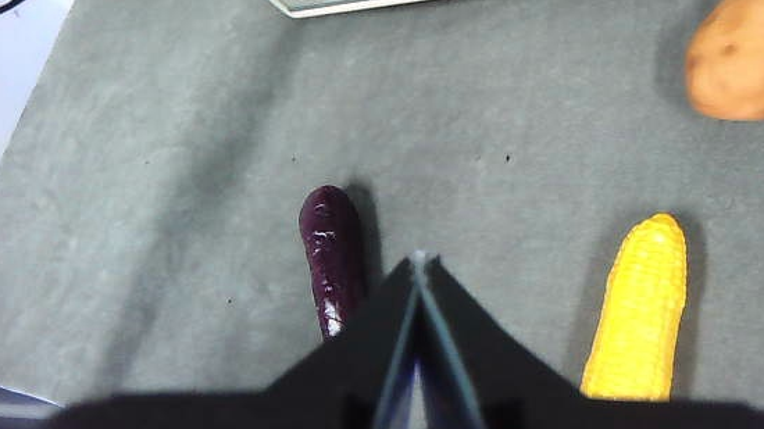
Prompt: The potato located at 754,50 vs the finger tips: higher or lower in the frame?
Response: higher

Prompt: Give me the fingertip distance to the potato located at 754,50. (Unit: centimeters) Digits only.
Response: 29.0

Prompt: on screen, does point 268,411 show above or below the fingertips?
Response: below

